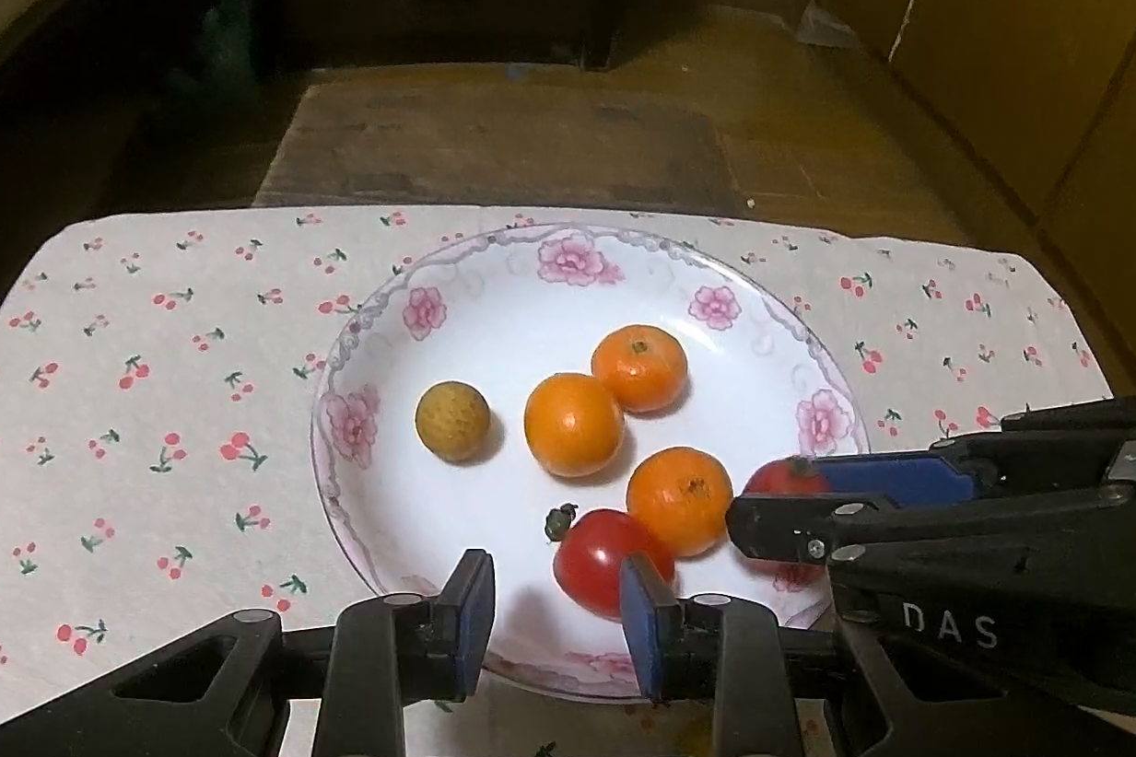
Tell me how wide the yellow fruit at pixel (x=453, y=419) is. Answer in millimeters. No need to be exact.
25 millimeters
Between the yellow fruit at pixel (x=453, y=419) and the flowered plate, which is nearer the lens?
the yellow fruit
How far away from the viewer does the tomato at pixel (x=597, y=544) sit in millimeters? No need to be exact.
196 millimeters
